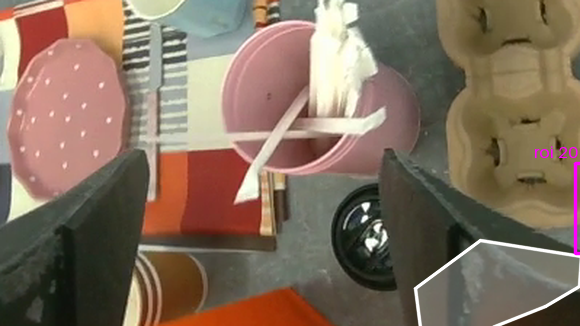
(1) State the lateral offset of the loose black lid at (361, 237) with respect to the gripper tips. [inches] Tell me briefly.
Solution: Roughly 3.1 inches right for the loose black lid at (361, 237).
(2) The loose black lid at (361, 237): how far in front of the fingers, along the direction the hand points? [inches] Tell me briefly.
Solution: Around 5.1 inches to go.
